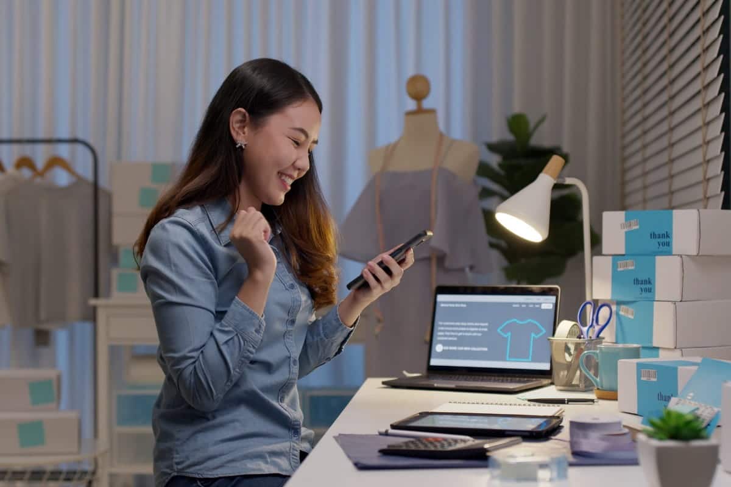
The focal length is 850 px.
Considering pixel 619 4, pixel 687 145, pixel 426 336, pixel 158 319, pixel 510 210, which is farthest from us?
pixel 619 4

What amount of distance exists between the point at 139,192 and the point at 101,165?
1.82 feet

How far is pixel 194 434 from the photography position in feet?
4.50

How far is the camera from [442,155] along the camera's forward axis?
126 inches

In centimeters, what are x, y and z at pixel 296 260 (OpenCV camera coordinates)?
(-13, 3, 158)

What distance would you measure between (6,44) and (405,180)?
2.21m

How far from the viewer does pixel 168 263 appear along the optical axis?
52.6 inches

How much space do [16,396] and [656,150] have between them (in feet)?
8.11

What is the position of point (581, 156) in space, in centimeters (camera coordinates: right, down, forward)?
(93, -38, 369)

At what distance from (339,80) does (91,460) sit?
198 cm

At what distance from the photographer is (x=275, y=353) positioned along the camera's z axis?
1.44 metres

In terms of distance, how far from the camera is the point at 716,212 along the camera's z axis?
160 centimetres

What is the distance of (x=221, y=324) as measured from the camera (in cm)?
134

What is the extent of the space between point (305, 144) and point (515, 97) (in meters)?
2.39

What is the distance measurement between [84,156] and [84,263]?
2.09ft

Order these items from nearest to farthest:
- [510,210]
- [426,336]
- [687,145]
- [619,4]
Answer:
[510,210]
[687,145]
[426,336]
[619,4]

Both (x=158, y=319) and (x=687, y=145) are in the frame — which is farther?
(x=687, y=145)

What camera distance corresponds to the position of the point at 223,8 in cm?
398

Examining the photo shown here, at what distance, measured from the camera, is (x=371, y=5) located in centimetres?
390

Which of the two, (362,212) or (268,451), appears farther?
(362,212)

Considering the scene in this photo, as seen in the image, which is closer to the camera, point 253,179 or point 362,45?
point 253,179

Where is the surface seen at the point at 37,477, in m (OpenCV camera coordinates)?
(-1.35, 0.97, 3.51)

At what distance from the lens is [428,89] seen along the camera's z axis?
10.9 ft
